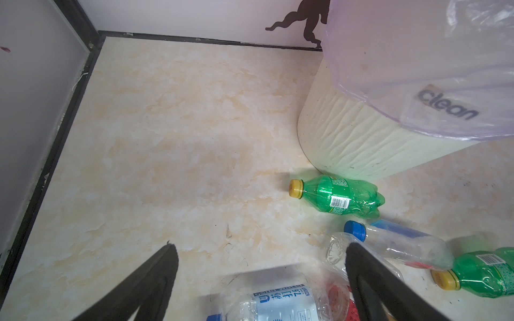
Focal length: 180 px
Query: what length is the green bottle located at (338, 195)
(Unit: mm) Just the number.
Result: 167
